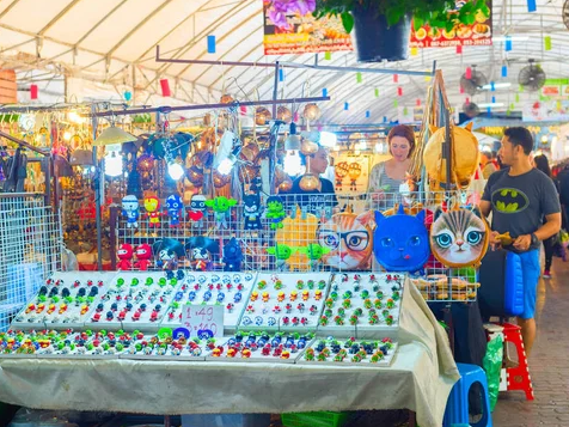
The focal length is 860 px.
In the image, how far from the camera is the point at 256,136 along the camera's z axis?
21.8 feet

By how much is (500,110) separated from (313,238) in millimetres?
35698

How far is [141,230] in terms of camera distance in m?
4.67

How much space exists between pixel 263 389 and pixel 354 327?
58 centimetres

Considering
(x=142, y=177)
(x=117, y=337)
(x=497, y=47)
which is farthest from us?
(x=497, y=47)

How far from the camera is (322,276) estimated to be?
4.04m

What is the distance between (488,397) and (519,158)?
1651mm

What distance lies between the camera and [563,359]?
6.44 meters

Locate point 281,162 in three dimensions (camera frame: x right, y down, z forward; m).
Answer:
(-0.02, -0.37, 6.29)

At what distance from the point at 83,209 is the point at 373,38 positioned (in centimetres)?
462

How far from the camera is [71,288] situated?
427 cm

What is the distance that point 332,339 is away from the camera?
3645 millimetres

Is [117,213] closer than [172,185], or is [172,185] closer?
[117,213]

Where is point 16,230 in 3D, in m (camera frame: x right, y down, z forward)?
(-1.39, 0.09, 4.43)

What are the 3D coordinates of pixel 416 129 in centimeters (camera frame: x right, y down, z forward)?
(152, -97, 999)

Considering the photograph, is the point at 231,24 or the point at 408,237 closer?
the point at 408,237

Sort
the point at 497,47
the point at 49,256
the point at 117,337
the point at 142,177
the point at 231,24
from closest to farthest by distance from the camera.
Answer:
the point at 117,337 → the point at 49,256 → the point at 142,177 → the point at 231,24 → the point at 497,47

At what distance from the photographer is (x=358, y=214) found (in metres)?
4.21

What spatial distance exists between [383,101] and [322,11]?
31.3m

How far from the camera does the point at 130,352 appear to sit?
11.7 feet

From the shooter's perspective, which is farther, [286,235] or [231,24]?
[231,24]

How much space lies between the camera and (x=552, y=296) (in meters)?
9.65

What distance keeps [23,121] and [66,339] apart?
4197mm
